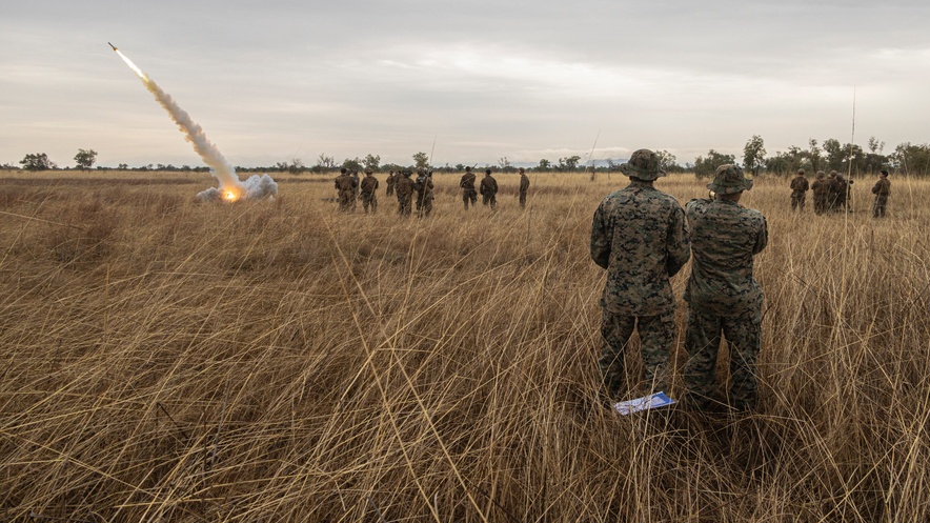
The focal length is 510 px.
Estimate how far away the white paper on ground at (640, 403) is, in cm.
265.4
